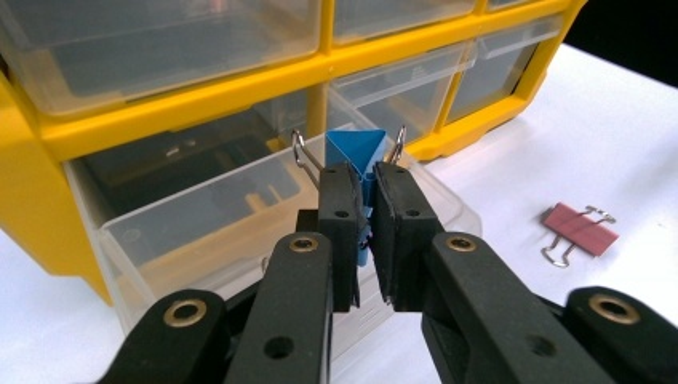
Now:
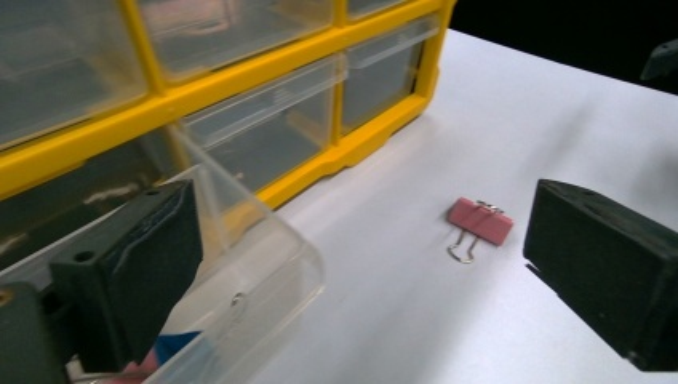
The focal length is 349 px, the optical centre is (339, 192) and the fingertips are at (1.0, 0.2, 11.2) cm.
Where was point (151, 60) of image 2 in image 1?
[328, 18]
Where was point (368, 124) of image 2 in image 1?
[466, 118]
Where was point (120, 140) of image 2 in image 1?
[285, 90]
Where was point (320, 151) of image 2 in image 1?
[421, 136]
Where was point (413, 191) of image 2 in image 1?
[507, 189]
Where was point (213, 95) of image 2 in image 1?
[363, 62]
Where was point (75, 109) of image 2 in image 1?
[255, 55]
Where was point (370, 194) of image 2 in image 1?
[463, 185]
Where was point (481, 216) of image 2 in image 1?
[583, 223]
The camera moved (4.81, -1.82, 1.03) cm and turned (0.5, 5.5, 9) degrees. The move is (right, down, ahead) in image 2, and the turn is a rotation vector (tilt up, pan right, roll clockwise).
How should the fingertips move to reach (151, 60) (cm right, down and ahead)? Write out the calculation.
In image 1: (328, 18)
Lens distortion: small
With the camera's turn undone = (328, 18) rotated by (-0.5, -5.5, -9) degrees = (267, 26)
Parallax in x = 267 − 151 = 116 px
Pixels from centre = 267 − 339 = -72 px
Depth = (focal length × move right − pixels from centre × move ahead) ÷ parallax = (349 × 4.81 − (-72) × 1.03) ÷ 116 = (1678.69 − (-74.16)) ÷ 116 = 1752.85 ÷ 116 = 15.1 cm
Right of the camera = (x − centre x) × depth ÷ focal length = (151 − 339) × 15.1 ÷ 349 = -8.1 cm
Down from the camera = (y − centre y) × depth ÷ focal length = (60 − 192) × 15.1 ÷ 349 = -5.7 cm
From the fingertips = (right, down, depth) − fingertips = (-8.1, -5.7, 15.1) − (1.0, 0.2, 11.2) = (-9.1, -5.9, 3.9) cm
Between the fingers? no
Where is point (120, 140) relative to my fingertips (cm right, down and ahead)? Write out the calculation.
In image 1: (285, 90)
Lens distortion: small
With the camera's turn undone = (285, 90) rotated by (-0.5, -5.5, -9) degrees = (235, 104)
Parallax in x = 235 − 120 = 115 px
Pixels from centre = 235 − 339 = -104 px
Depth = (focal length × move right − pixels from centre × move ahead) ÷ parallax = (349 × 4.81 − (-104) × 1.03) ÷ 115 = (1678.69 − (-107.12)) ÷ 115 = 1785.81 ÷ 115 = 15.5 cm
Right of the camera = (x − centre x) × depth ÷ focal length = (120 − 339) × 15.5 ÷ 349 = -9.7 cm
Down from the camera = (y − centre y) × depth ÷ focal length = (140 − 192) × 15.5 ÷ 349 = -2.3 cm
From the fingertips = (right, down, depth) − fingertips = (-9.7, -2.3, 15.5) − (1.0, 0.2, 11.2) = (-10.7, -2.5, 4.3) cm
Between the fingers? no
